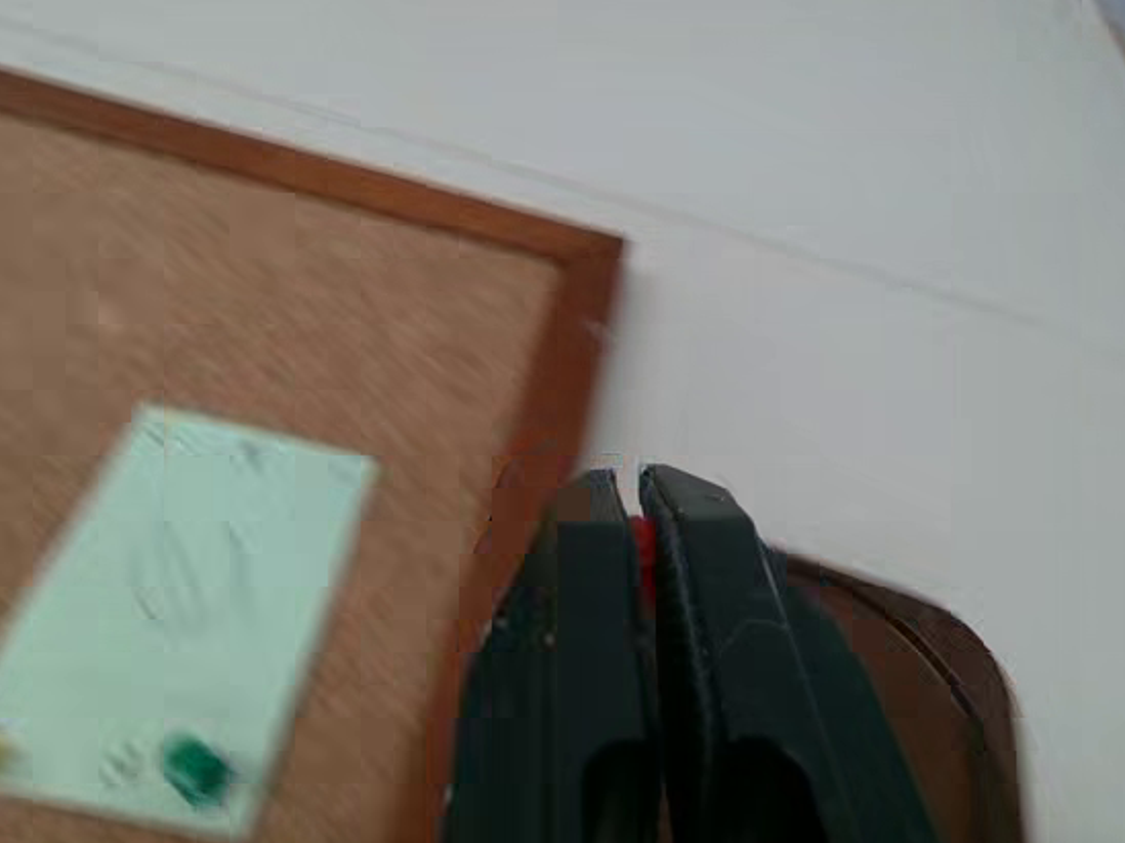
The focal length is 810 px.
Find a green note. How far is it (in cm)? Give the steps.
Location: (169, 626)
Endpoints: (92, 810), (227, 425)
Apparent span = sqrt((227 - 92)^2 + (810 - 425)^2) = 408 px
Physical span ≈ 7.7 cm
Distance = focal length * physical span / apparent span = 810 * 7.7 / 408 = 15.3 cm
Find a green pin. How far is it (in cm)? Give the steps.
Location: (195, 770)
Endpoints: (167, 741), (222, 796)
Apparent span = sqrt((222 - 167)^2 + (796 - 741)^2) = 78 px
Physical span ≈ 1.3 cm
Distance = focal length * physical span / apparent span = 810 * 1.3 / 78 = 13.5 cm
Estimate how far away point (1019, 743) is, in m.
0.157
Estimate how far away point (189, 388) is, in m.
0.178
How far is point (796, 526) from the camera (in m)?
0.197
